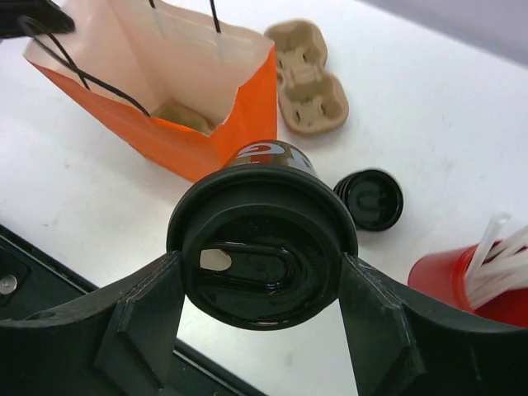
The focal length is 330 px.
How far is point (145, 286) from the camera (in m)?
0.091
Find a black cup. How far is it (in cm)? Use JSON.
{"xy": [265, 210], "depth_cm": 12.7}
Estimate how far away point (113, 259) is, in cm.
52.1
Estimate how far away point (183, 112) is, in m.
0.530
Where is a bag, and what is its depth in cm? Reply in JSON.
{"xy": [121, 44], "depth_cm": 40.4}
